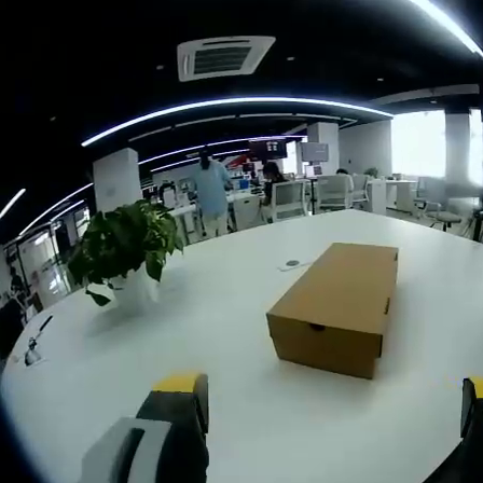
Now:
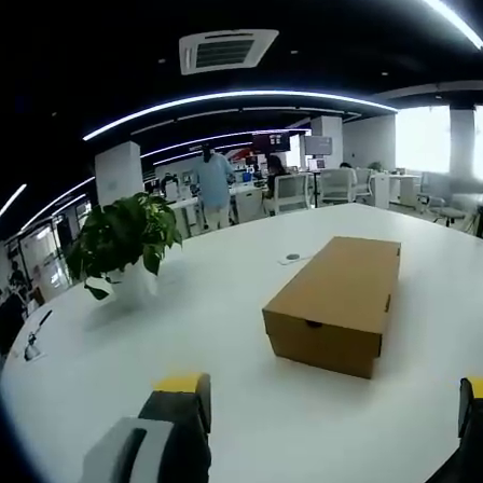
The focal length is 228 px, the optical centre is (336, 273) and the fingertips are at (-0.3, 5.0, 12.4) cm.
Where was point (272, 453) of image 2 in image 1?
[276, 453]
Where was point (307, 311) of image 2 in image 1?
[310, 314]
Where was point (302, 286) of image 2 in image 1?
[303, 291]
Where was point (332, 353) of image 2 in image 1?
[334, 354]
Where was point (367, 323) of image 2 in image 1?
[368, 325]
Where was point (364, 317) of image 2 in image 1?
[365, 319]
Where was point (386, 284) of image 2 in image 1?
[385, 288]
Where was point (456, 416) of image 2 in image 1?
[458, 416]
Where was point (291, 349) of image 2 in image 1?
[294, 352]
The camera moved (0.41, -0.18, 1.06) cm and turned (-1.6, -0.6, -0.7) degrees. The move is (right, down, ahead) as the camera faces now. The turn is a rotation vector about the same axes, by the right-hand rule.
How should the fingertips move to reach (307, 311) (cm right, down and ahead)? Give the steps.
In image 1: (310, 314)
Lens distortion: small
Without the rotation = (310, 314) rotated by (1.6, 0.6, 0.7) degrees = (312, 307)
Disparity in x = 312 − 307 = 5 px, too small to triangulate
Depth ≈ 28.0 cm
Right of the camera = (x − centre x) × depth ÷ focal length = (307 − 336) × 28.0 ÷ 228 = -3.6 cm
Down from the camera = (y − centre y) × depth ÷ focal length = (311 − 273) × 28.0 ÷ 228 = 4.7 cm
Offset = (right, down, depth) − fingertips = (-3.6, 4.7, 28.0) − (-0.3, 5.0, 12.4) = (-3.3, -0.3, 15.6) cm
Between the fingers? no
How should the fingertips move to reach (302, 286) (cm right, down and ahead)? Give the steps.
In image 1: (303, 291)
Lens distortion: small
Without the rotation = (303, 291) rotated by (1.6, 0.6, 0.7) degrees = (305, 284)
Disparity in x = 305 − 302 = 3 px, too small to triangulate
Depth ≈ 33.4 cm
Right of the camera = (x − centre x) × depth ÷ focal length = (302 − 336) × 33.4 ÷ 228 = -5.0 cm
Down from the camera = (y − centre y) × depth ÷ focal length = (286 − 273) × 33.4 ÷ 228 = 1.9 cm
Offset = (right, down, depth) − fingertips = (-5.0, 1.9, 33.4) − (-0.3, 5.0, 12.4) = (-4.7, -3.1, 21.0) cm
Between the fingers? no
